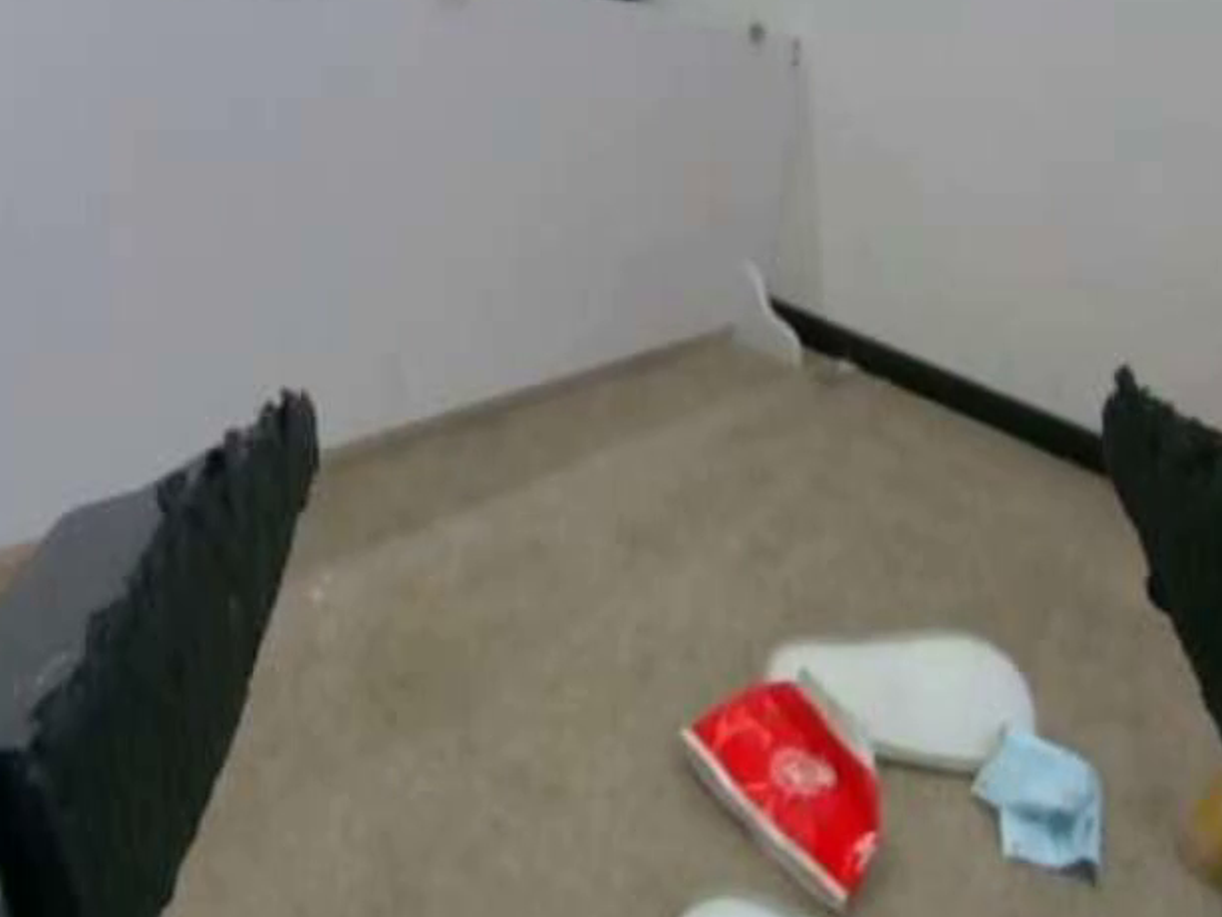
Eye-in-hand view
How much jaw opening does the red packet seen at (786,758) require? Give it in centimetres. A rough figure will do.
10cm.

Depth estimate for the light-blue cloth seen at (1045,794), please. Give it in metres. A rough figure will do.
0.79m.

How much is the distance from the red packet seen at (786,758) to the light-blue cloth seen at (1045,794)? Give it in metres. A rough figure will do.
0.22m.

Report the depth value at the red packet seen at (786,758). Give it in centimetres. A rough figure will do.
75cm.

